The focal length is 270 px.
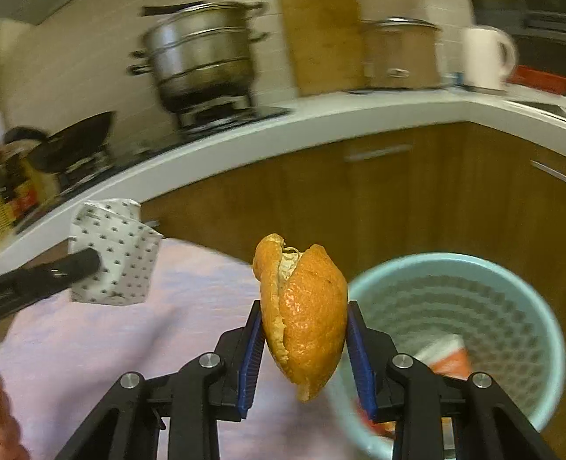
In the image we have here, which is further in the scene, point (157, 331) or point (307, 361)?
point (157, 331)

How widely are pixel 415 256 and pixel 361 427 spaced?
230 millimetres

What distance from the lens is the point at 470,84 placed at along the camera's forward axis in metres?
0.628

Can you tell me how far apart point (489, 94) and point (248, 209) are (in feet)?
2.667

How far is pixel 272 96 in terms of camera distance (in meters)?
0.912

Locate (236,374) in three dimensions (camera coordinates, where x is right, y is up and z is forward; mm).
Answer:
(-14, -41, 69)

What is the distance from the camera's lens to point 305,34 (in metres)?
0.796

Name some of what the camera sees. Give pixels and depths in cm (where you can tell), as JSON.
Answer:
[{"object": "counter", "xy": [351, 114], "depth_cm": 42.9}, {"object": "basket", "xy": [539, 311]}, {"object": "orange peel", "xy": [301, 311], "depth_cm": 8.8}, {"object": "orange-and-white scrap", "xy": [450, 357], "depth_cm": 30.6}, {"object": "napkin", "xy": [111, 253], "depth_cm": 16.8}]

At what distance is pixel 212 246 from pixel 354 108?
362mm

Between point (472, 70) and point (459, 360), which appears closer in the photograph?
point (459, 360)

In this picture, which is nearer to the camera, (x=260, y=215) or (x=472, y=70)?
(x=260, y=215)

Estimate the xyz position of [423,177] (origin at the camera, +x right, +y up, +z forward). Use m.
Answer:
(0.312, 0.123, 0.542)

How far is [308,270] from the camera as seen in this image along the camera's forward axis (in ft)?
0.331

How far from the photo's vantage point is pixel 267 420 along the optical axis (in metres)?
0.149

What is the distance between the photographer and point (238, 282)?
0.889 ft

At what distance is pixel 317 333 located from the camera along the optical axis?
3.34 inches

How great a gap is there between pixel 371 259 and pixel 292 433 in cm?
52.3

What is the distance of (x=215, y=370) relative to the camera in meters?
0.068
